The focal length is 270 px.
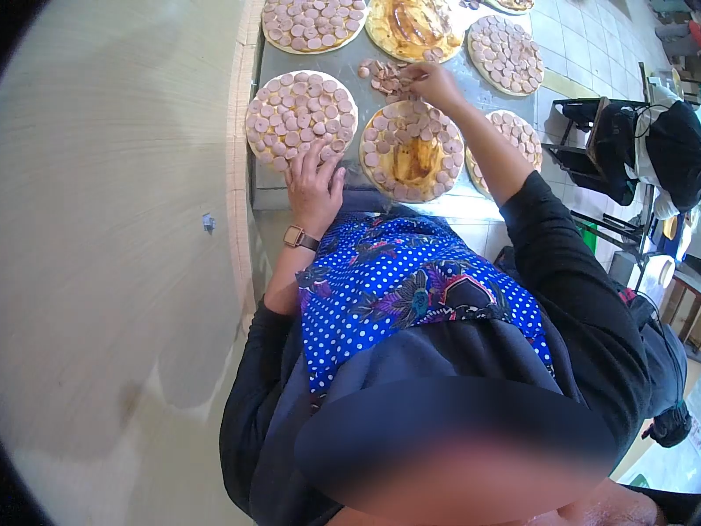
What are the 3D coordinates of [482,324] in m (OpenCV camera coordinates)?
(0.102, 0.048, 0.187)

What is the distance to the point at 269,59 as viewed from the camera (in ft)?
1.292

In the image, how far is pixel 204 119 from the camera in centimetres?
32.1

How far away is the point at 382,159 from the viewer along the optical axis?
1.528 feet

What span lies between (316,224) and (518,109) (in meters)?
0.513

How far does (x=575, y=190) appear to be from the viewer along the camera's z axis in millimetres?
1282

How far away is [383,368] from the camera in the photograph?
20.6 centimetres

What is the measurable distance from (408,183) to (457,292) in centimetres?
32.3

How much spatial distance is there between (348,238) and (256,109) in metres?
0.306

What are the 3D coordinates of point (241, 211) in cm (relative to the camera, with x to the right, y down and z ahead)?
(-22.0, -10.2, 50.4)

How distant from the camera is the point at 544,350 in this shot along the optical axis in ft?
0.534

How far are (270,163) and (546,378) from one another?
1.652ft

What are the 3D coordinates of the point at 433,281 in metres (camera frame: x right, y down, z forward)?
(0.072, 0.016, 0.227)

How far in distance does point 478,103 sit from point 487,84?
5.7 centimetres

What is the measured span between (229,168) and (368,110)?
0.291m

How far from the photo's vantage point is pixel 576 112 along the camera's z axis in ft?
3.488

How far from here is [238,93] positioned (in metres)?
0.410

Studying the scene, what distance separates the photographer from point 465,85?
1.410 ft
